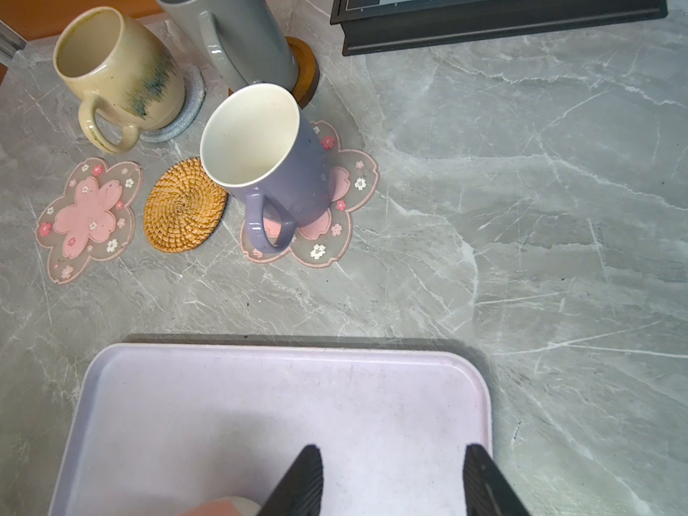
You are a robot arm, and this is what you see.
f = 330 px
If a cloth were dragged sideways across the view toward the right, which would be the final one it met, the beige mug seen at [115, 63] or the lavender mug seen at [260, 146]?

the lavender mug

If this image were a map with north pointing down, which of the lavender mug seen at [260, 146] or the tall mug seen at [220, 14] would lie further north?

the lavender mug

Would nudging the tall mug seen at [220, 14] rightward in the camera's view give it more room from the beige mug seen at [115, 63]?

yes

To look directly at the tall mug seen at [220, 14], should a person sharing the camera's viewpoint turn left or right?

left

